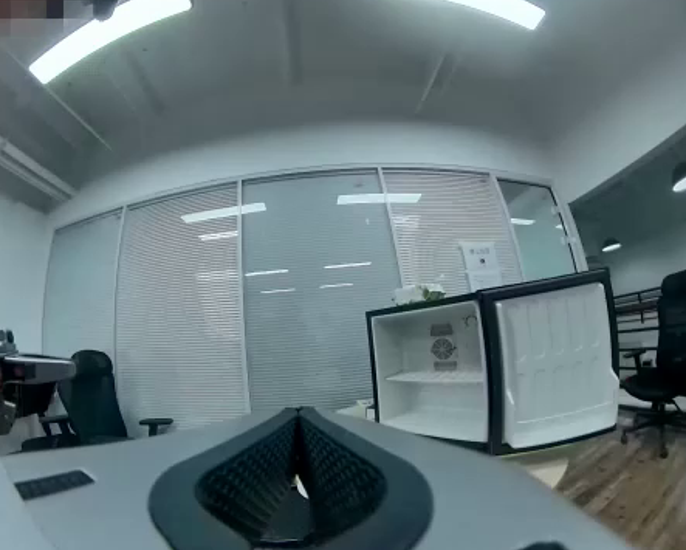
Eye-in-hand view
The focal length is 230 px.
Work out how far point [397, 275] is from the camera's viewpoint. Measure in m. 1.65 meters or so.
I'd like the distance from the camera to point [449, 106]. Measure in m. Close to 2.22 meters.
Quick one: how much further out is point [189, 116] than point [123, 296]? Measure in m. 0.49 meters.
Distance of point [360, 239] from the lens? Measure in m. Roughly 1.69 meters from the viewpoint.
Point [85, 347] is how far from the camera? Measure in m. The depth is 1.19 meters.
